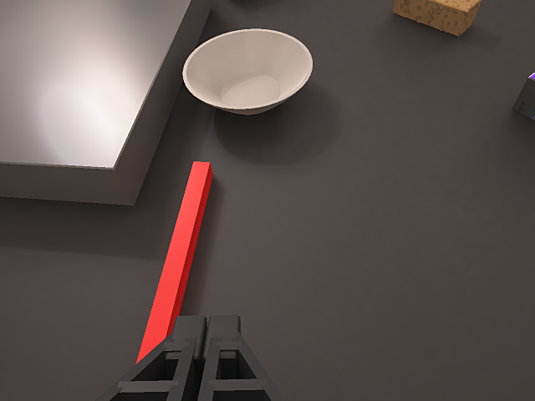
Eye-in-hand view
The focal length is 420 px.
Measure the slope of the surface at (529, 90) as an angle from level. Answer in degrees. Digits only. 90
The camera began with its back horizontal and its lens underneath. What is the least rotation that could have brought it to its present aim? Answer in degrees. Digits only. 37
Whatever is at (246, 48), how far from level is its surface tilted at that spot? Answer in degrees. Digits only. 48
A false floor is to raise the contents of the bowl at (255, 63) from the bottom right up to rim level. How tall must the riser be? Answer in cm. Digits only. 2
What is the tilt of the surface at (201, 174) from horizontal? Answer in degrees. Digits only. 0
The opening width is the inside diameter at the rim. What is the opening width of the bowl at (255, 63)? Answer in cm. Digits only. 9
